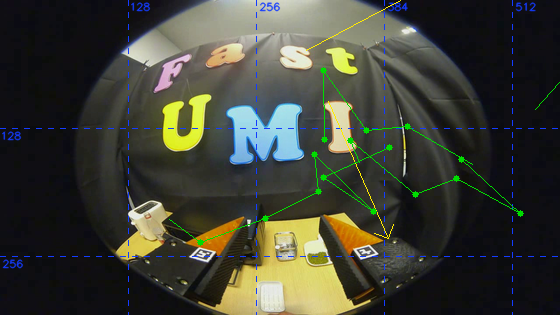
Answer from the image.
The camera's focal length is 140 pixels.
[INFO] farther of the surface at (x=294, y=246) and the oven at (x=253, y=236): the surface at (x=294, y=246)
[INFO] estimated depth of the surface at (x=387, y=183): 605 millimeters
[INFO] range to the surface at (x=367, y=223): 614 millimeters
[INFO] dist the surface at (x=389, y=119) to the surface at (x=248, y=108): 762 millimeters
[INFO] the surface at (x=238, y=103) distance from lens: 578 millimeters
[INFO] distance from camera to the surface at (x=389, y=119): 578 millimeters
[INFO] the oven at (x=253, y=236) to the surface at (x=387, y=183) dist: 730 millimeters
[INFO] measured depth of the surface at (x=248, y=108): 585 millimeters
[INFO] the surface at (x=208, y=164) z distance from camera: 597 millimeters
